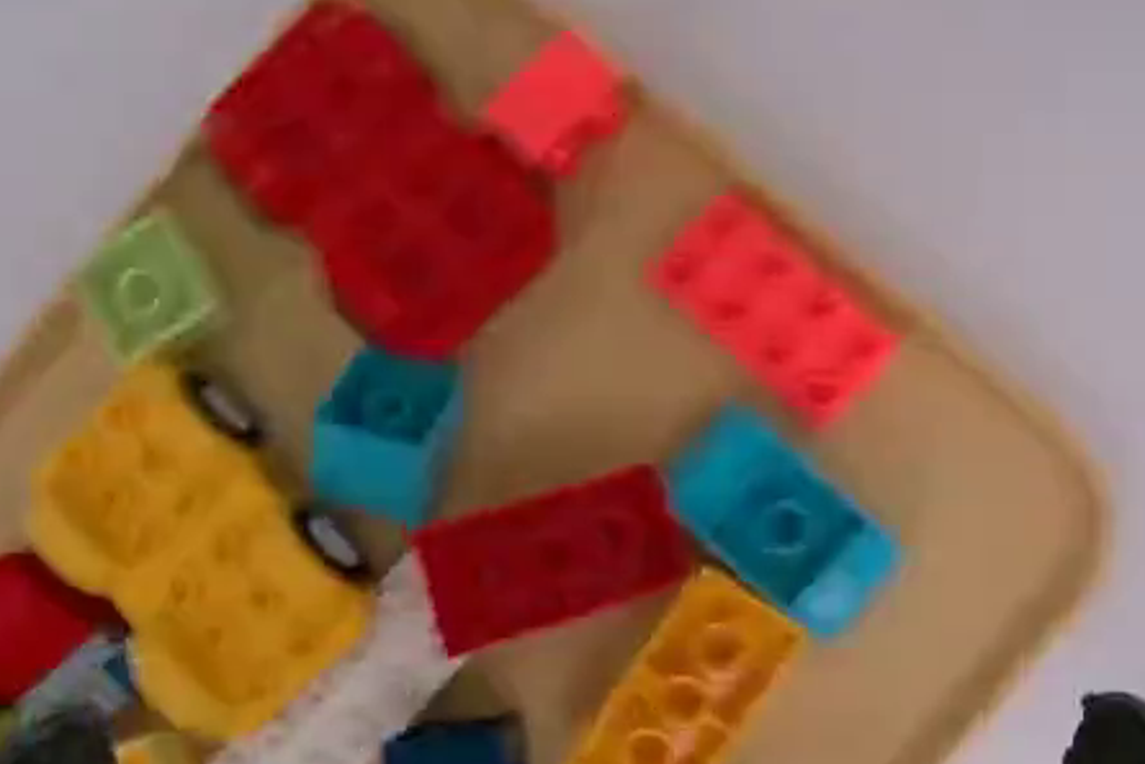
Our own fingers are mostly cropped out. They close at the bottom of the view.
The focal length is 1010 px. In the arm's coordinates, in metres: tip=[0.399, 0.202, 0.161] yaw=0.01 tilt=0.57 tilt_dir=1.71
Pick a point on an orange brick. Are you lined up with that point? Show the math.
Orange brick: at (688, 698)
Going straight down, the gripper lands at: (649, 598)
Error right in the image ≈ 0.009 m
Error up in the image ≈ -0.026 m
Image right, in the arm's axes = (cos(yaw), sin(yaw)) = (cos(0.01), sin(0.01)) = (1.000, 0.010)
Image up, in the arm's axes = (-sin(yaw), cos(yaw)) = (-0.010, 1.000)
Move = error right × image right + error up × image up = 0.009 × (1.000, 0.010) + (-0.026) × (-0.010, 1.000) = (0.009, -0.026) m
Target = tip + move = (0.399, 0.202) + (0.009, -0.026) = (0.408, 0.176) m
Length of the move = √(0.009² + (-0.026)²) = 0.028 m
Lined up (within 0.02 m)? 0.028 ≥ 0.02, so no
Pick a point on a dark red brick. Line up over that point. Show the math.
Dark red brick: at (551, 564)
Going straight down, the gripper lands at: (649, 598)
Error right in the image ≈ -0.025 m
Error up in the image ≈ 0.008 m
Image right, in the arm's axes = (cos(yaw), sin(yaw)) = (cos(0.01), sin(0.01)) = (1.000, 0.010)
Image up, in the arm's axes = (-sin(yaw), cos(yaw)) = (-0.010, 1.000)
Move = error right × image right + error up × image up = -0.025 × (1.000, 0.010) + 0.008 × (-0.010, 1.000) = (-0.025, 0.008) m
Target = tip + move = (0.399, 0.202) + (-0.025, 0.008) = (0.374, 0.210) m
Length of the move = √((-0.025)² + 0.008²) = 0.026 m
Lined up before moving (within 0.02 m)? 0.026 ≥ 0.02, so no
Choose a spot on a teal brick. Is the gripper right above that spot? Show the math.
Teal brick: at (783, 515)
Going straight down, the gripper lands at: (649, 598)
Error right in the image ≈ 0.034 m
Error up in the image ≈ 0.020 m
Image right, in the arm's axes = (cos(yaw), sin(yaw)) = (cos(0.01), sin(0.01)) = (1.000, 0.010)
Image up, in the arm's axes = (-sin(yaw), cos(yaw)) = (-0.010, 1.000)
Move = error right × image right + error up × image up = 0.034 × (1.000, 0.010) + 0.020 × (-0.010, 1.000) = (0.034, 0.020) m
Target = tip + move = (0.399, 0.202) + (0.034, 0.020) = (0.433, 0.222) m
Length of the move = √(0.034² + 0.020²) = 0.039 m
Lined up (within 0.02 m)? 0.039 ≥ 0.02, so no
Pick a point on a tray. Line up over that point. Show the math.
Tray: at (984, 461)
Going straight down, the gripper lands at: (649, 598)
Error right in the image ≈ 0.091 m
Error up in the image ≈ 0.034 m
Image right, in the arm's axes = (cos(yaw), sin(yaw)) = (cos(0.01), sin(0.01)) = (1.000, 0.010)
Image up, in the arm's axes = (-sin(yaw), cos(yaw)) = (-0.010, 1.000)
Move = error right × image right + error up × image up = 0.091 × (1.000, 0.010) + 0.034 × (-0.010, 1.000) = (0.091, 0.035) m
Target = tip + move = (0.399, 0.202) + (0.091, 0.035) = (0.490, 0.237) m
Length of the move = √(0.091² + 0.035²) = 0.097 m
Lined up before moving (within 0.02 m)? 0.097 ≥ 0.02, so no
